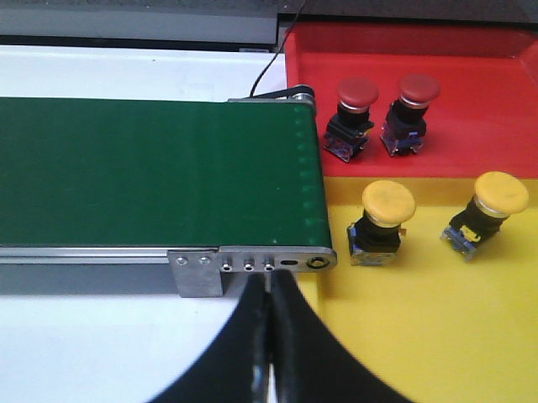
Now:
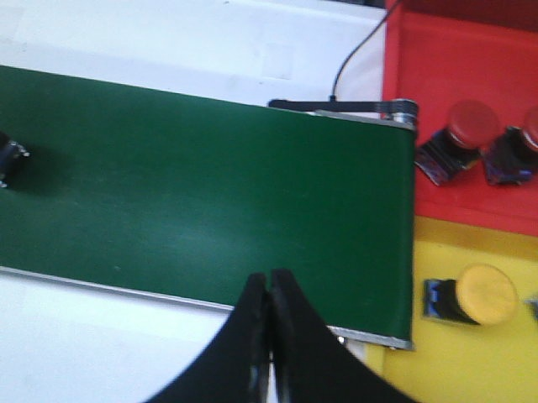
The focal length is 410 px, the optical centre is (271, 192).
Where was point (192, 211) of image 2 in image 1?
[121, 176]
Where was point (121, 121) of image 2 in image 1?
[55, 119]
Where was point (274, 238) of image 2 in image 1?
[198, 187]
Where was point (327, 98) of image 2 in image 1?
hidden
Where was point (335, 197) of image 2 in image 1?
[251, 153]
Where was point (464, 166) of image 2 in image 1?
[361, 133]
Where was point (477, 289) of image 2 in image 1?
[378, 196]
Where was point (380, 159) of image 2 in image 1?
[285, 124]
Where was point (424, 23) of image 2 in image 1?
[318, 59]
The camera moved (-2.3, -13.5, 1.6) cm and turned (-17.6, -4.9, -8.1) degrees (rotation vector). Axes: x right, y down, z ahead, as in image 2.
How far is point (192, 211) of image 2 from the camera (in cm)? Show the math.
Match in image 1: (121, 176)
Lens distortion: small
Without the rotation = (121, 176) rotated by (17.6, 4.9, 8.1) degrees = (164, 27)
Disparity in y = 27 − 211 = -184 px
Pixels from centre = 27 − 192 = -165 px
Depth = (focal length × move down − pixels from centre × move ahead) / disparity = (410 × (-13.5) − (-165) × 1.6) / (-184) = (-5535 − (-264)) / (-184) = -5271 / (-184) = 28.6 cm
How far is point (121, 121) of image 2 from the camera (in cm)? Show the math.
Match in image 1: (55, 119)
Lens distortion: small
Without the rotation = (55, 119) rotated by (17.6, 4.9, 8.1) degrees = (98, -48)
Disparity in y = -48 − 121 = -169 px
Pixels from centre = -48 − 192 = -240 px
Depth = (focal length × move down − pixels from centre × move ahead) / disparity = (410 × (-13.5) − (-240) × 1.6) / (-169) = (-5535 − (-384)) / (-169) = -5151 / (-169) = 30.5 cm
